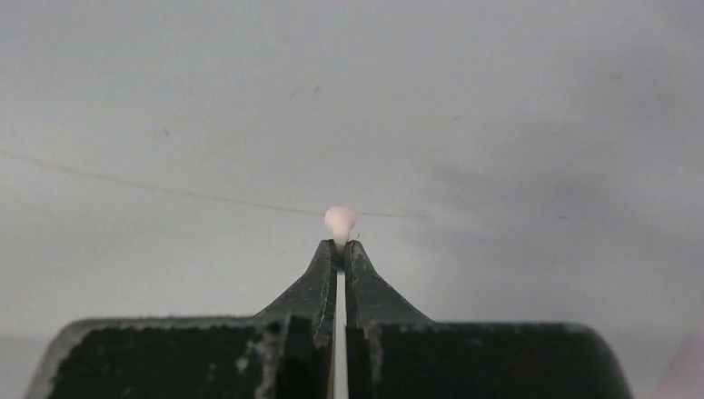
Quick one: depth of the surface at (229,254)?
Approx. 23 cm.
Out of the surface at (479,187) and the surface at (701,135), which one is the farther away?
The surface at (701,135).
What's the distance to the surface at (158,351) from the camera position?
Approx. 3 cm.
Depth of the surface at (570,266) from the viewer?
Approx. 32 cm.
